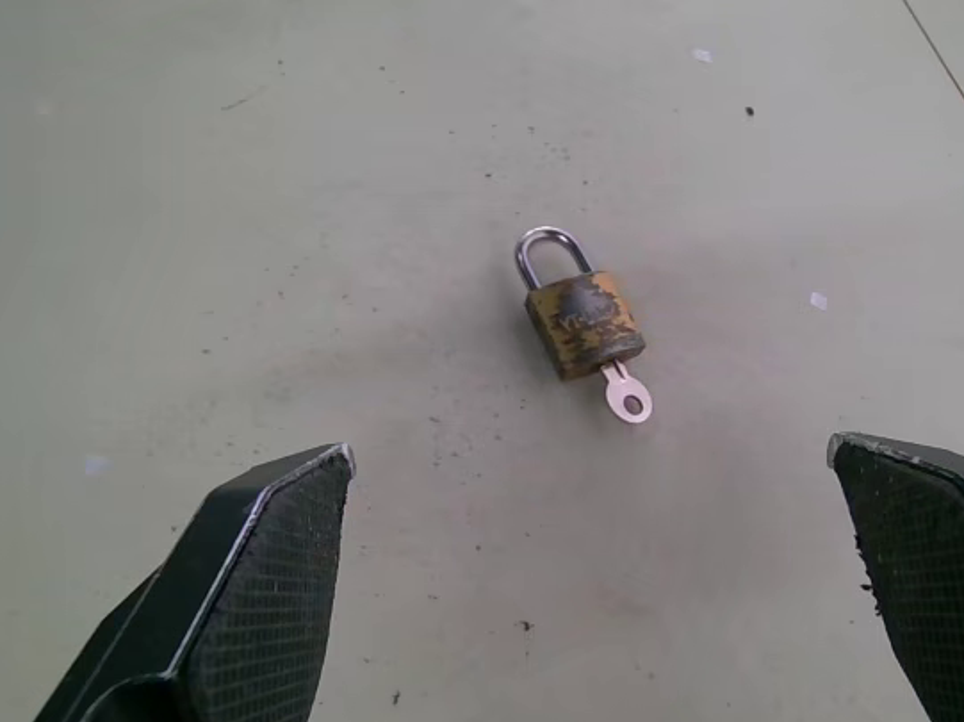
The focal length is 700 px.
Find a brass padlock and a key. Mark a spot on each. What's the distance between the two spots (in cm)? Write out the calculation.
Brass padlock: at (583, 323), depth ≈ 17.4 cm
Key: at (628, 394), depth ≈ 17.5 cm
Offset in the image plane ≈ 2.1 cm
Depth offset = 17.5 − 17.4 = 0.1 cm
Total distance = √(offset in the image plane² + depth offset²) = √(2.1² + 0.1²) = 2.1 cm
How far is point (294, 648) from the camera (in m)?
0.08
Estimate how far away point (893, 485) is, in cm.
8.6
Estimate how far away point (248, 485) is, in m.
0.08
